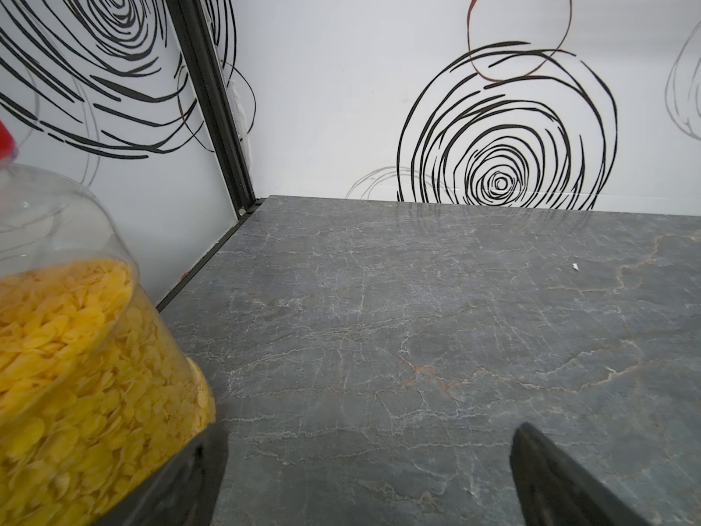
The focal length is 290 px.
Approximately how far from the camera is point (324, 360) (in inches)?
9.80

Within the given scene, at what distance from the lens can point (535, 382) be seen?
21.6 centimetres

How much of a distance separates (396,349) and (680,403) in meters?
0.207

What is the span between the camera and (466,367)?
230 millimetres

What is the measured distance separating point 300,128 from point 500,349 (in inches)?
16.33

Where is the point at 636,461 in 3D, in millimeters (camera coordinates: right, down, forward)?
(180, 117, 170)

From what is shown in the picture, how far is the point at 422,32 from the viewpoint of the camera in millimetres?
380

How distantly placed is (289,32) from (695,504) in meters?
0.575

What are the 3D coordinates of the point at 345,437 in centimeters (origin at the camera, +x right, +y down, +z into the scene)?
(-0.2, 11.2, 20.0)

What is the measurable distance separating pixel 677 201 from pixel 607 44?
0.804 feet

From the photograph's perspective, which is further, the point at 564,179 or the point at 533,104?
the point at 564,179

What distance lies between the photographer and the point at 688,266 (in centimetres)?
29.7

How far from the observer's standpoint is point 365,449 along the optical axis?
0.634 feet

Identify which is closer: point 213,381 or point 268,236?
point 213,381

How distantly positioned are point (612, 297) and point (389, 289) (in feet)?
0.731

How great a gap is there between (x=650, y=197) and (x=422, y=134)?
353 millimetres

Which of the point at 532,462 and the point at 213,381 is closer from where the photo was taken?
the point at 532,462

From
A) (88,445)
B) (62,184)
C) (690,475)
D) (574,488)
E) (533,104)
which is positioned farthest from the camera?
(533,104)

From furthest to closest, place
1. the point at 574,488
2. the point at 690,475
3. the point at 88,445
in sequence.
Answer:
the point at 690,475 → the point at 88,445 → the point at 574,488

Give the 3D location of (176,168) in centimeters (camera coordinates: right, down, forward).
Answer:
(-23.0, -11.8, 41.2)

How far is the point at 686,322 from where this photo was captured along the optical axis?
24.3 centimetres

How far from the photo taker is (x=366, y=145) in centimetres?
46.8

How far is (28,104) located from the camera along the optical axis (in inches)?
10.48
